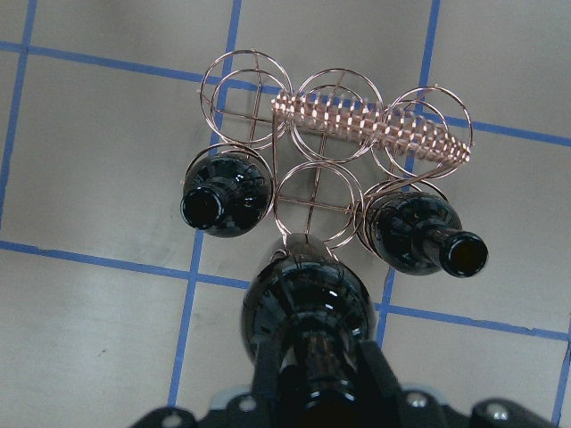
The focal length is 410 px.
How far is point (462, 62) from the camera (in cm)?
49.4
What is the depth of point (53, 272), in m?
0.499
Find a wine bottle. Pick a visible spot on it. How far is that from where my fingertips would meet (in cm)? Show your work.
Where the fingertips would meet: pixel (318, 366), depth ~ 16.0 cm
Wine bottle: pixel (227, 191), depth ~ 27.3 cm
Ahead = object depth - fingertip depth = 27.3 - 16.0 = 11.3 cm
Right of the fingertips ~ -5.3 cm
Down from the fingertips ~ -7.3 cm
Total distance = sqrt(ahead**2 + right**2 + down**2) = sqrt(11.3**2 + (-5.3)**2 + (-7.3)**2) = 14.5 cm
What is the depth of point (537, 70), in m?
0.494
